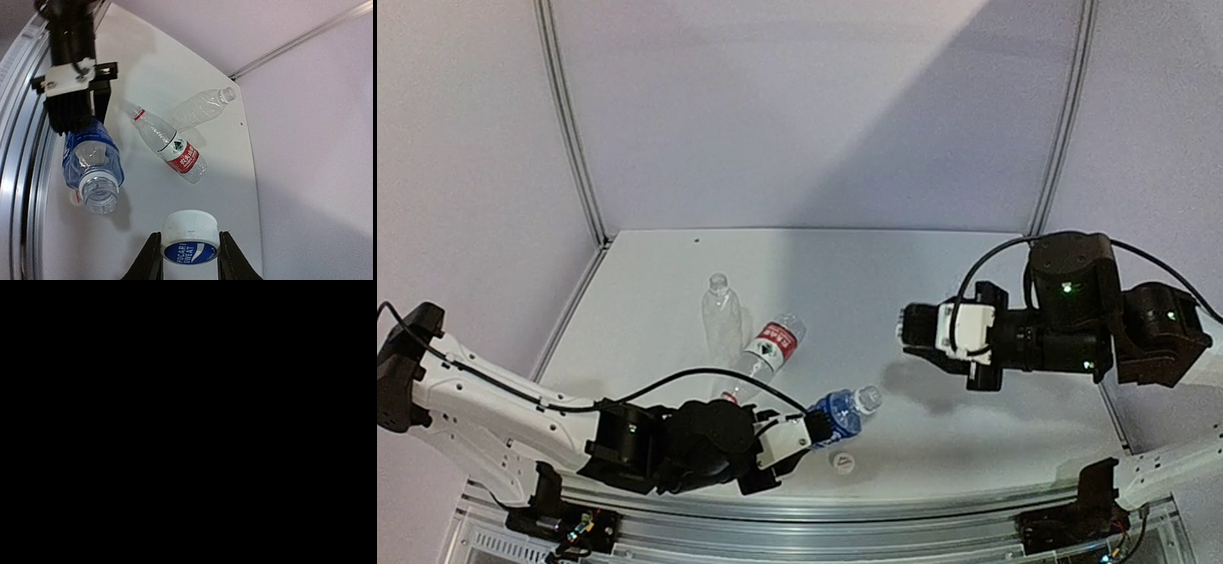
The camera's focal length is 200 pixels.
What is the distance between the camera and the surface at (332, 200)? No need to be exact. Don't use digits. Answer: fifty-two centimetres
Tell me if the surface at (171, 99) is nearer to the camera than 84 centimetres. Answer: yes
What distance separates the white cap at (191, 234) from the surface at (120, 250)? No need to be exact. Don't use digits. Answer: thirty-two centimetres
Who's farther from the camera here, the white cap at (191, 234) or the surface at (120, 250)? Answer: the surface at (120, 250)
